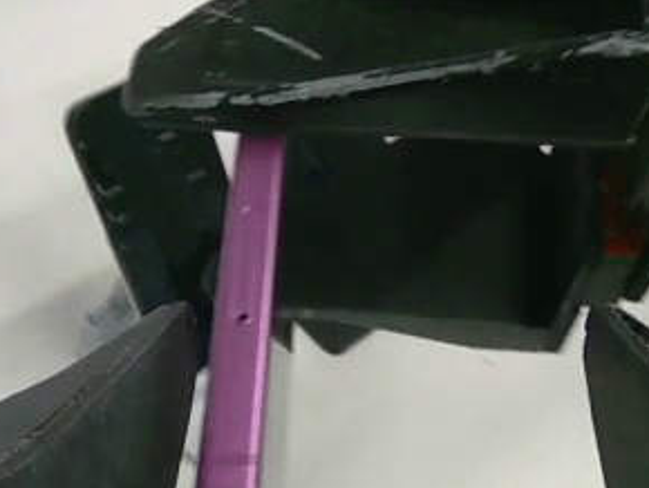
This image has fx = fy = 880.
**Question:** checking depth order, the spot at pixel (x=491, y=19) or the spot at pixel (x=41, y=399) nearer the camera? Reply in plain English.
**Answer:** The spot at pixel (x=41, y=399) is nearer the lens.

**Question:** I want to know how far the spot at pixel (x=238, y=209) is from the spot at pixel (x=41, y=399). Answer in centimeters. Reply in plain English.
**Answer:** That's roughly 3.9 centimetres.

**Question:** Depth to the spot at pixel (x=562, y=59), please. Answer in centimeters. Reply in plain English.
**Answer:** The depth is 11.7 centimetres.

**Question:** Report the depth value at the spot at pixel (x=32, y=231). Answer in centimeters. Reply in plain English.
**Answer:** Close to 54.9 centimetres.

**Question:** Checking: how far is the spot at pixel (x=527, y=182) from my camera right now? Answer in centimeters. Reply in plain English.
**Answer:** Looks like 21.4 centimetres.

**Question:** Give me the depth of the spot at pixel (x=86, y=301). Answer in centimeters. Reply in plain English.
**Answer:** 52.3 centimetres.

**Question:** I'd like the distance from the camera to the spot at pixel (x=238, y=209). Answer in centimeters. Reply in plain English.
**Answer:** Its depth is about 12.8 centimetres.

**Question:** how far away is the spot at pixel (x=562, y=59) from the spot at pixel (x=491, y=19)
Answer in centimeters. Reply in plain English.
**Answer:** Roughly 2.2 centimetres in a straight line.

